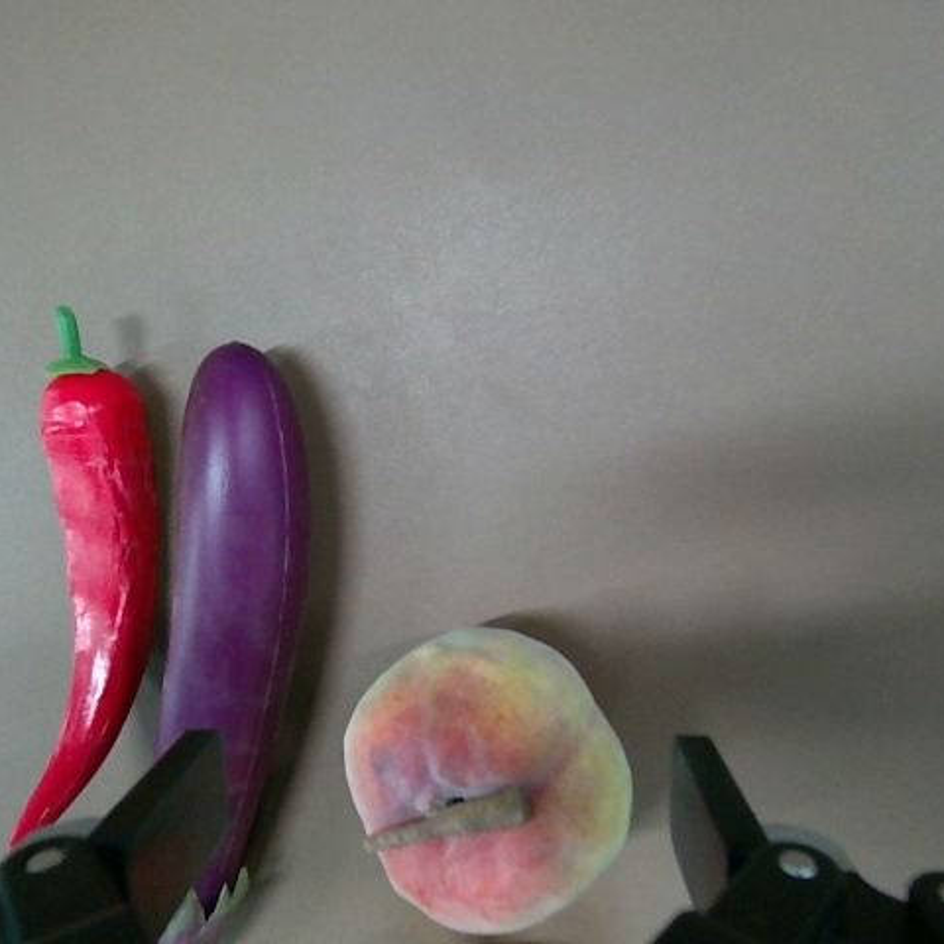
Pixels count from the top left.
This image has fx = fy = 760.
1. Give me the width of the peach, please.
Options: 6.9 centimeters | 4.3 centimeters
6.9 centimeters
2. Where along the depth axis is the peach, counting from the camera?
Options: 18.5 centimeters | 76.4 centimeters | 37.6 centimeters | 155.2 centimeters
18.5 centimeters
